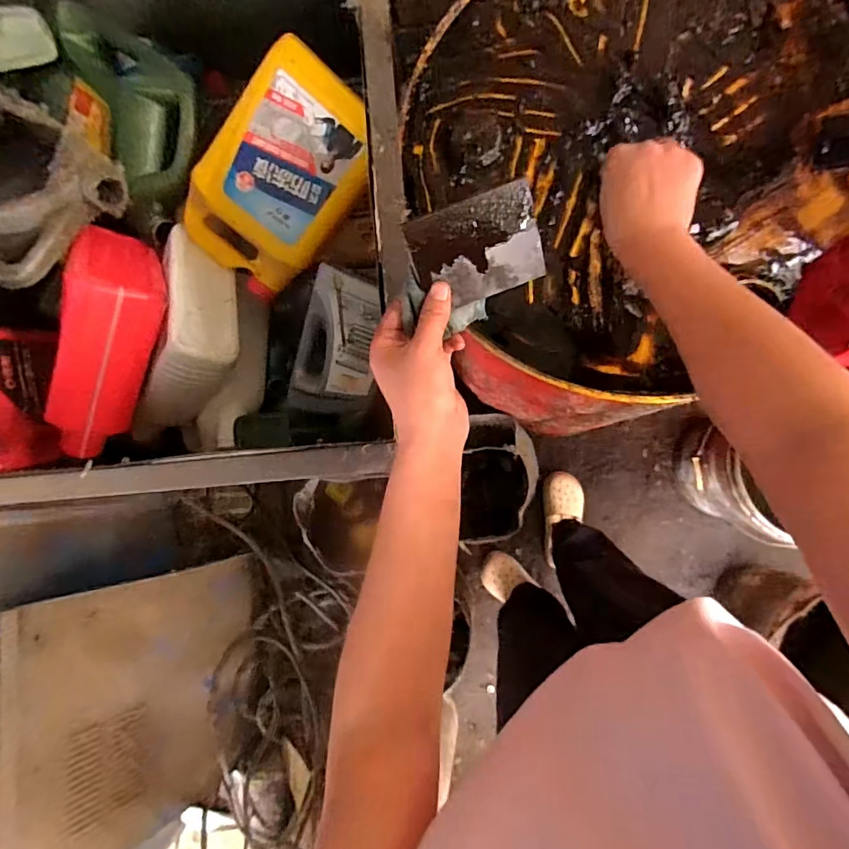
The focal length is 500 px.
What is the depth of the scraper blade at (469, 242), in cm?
37.6
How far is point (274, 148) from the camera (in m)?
0.641
